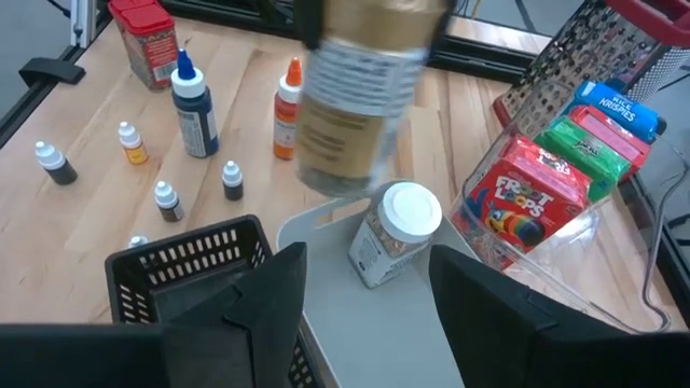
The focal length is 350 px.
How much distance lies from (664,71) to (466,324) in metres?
0.44

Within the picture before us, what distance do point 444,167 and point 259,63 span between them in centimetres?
28.8

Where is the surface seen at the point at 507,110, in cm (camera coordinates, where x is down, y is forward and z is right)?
(-12.5, 50.2, 23.8)

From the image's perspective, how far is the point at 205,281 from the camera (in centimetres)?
30.2

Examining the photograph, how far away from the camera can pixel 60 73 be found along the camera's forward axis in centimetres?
39.6

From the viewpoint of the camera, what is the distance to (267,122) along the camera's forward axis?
422mm

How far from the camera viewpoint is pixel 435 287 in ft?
0.32

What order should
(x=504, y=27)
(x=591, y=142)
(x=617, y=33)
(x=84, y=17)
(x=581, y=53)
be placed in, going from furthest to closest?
(x=504, y=27) → (x=84, y=17) → (x=581, y=53) → (x=617, y=33) → (x=591, y=142)

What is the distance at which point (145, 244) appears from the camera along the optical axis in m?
0.26

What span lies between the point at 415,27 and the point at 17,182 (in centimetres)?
38.3

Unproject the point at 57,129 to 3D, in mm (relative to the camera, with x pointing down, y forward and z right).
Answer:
(-70, 364, -300)

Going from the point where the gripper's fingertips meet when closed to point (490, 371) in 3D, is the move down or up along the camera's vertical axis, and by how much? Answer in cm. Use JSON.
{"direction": "down", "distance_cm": 1.7}

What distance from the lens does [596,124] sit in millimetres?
320

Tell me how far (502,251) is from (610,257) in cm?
17.9

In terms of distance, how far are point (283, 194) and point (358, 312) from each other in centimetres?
14.2

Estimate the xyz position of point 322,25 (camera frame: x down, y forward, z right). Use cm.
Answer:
(-7.3, 14.8, -0.8)

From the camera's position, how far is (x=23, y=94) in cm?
38.7

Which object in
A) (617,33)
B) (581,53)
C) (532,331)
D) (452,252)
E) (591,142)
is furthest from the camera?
(581,53)

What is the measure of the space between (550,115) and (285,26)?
0.38m

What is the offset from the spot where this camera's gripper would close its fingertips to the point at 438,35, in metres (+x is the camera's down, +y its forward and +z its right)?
(-0.097, 0.059, 0.036)

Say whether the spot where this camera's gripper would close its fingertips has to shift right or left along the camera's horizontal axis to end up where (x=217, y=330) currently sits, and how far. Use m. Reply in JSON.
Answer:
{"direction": "left", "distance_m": 0.030}

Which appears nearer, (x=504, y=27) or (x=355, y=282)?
(x=355, y=282)

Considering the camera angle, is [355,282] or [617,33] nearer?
[355,282]

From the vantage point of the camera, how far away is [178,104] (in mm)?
318

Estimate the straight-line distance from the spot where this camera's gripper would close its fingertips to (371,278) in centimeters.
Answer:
21.3

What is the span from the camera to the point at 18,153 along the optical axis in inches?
13.41

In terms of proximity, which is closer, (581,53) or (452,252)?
(452,252)
